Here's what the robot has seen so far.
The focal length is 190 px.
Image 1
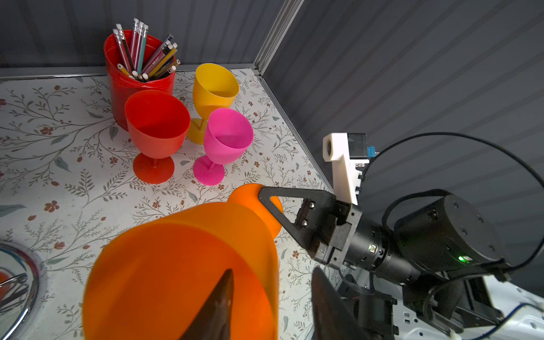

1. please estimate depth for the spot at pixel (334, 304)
The spot at pixel (334, 304) sits about 7.0 cm away.
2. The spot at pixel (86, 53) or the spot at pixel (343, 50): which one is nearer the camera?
Going with the spot at pixel (86, 53).
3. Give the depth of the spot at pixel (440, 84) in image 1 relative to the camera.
45.1 cm, roughly.
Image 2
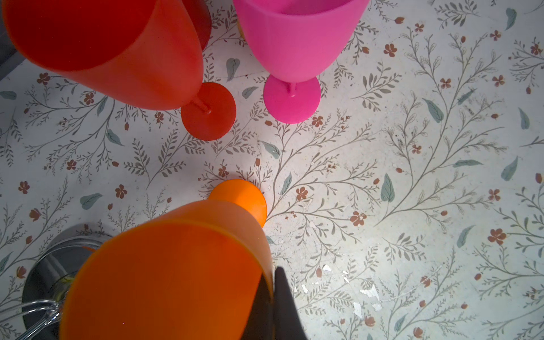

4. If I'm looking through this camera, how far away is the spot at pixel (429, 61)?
About 24.5 cm from the camera.
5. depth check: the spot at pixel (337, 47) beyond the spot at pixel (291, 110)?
no
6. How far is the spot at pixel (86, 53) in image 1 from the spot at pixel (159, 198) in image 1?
roughly 34.3 cm
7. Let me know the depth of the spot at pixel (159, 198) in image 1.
Estimated at 38.6 cm.
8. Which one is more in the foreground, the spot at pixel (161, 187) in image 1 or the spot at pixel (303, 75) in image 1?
The spot at pixel (161, 187) in image 1, I think.
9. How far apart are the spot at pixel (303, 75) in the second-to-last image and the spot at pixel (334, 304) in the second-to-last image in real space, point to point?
71.5 cm
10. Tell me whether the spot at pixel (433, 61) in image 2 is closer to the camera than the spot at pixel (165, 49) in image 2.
no
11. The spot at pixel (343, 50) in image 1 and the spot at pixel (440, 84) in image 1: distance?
It comes to 26.2 cm.
